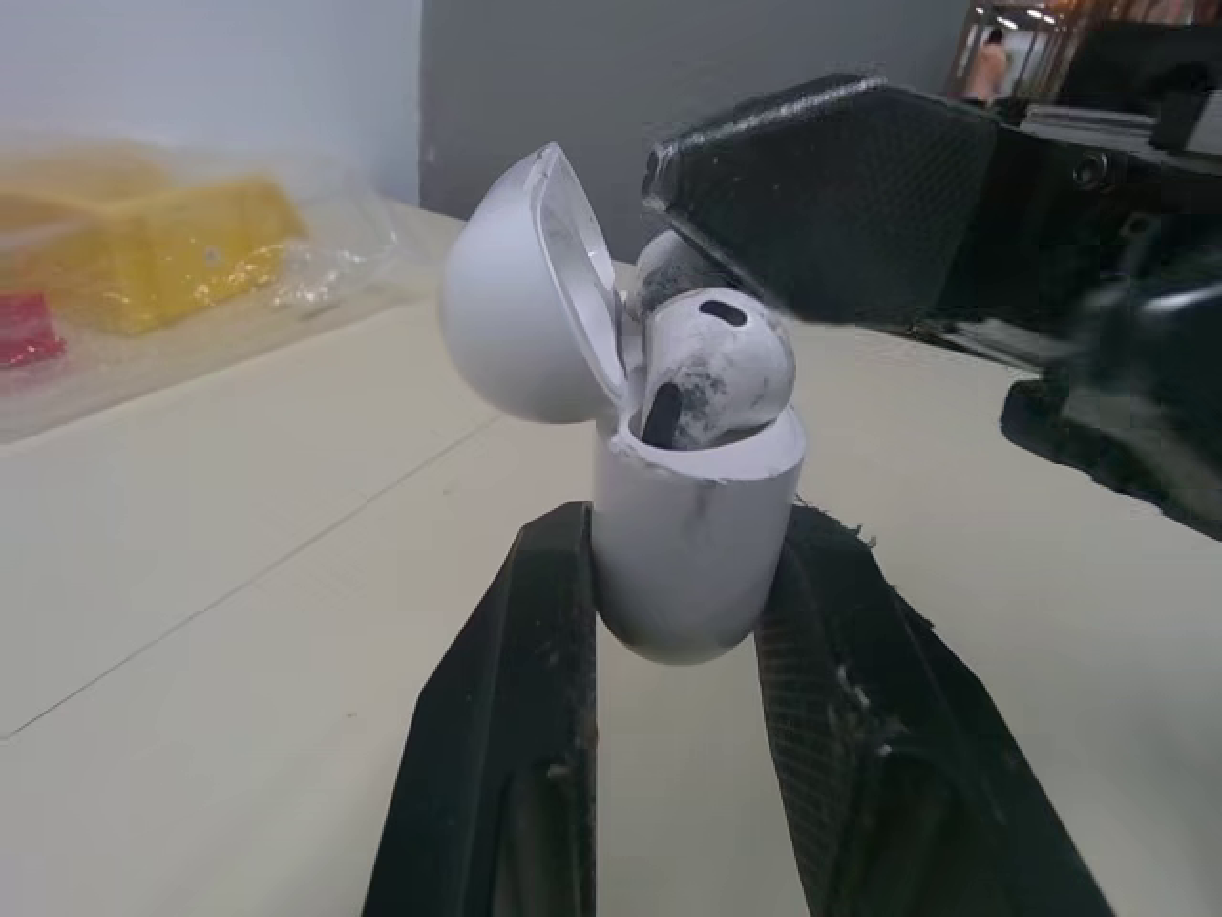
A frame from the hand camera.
Operator: For a 0.03 m opening, is the white earbud seen at (718, 354) narrow enough? Write 1 for yes and 0 for no.
Robot: 1
Operator: The white earbud seen at (718, 354) is how far from the camera, in m? Roughly is fine. Number only.
Robot: 0.07
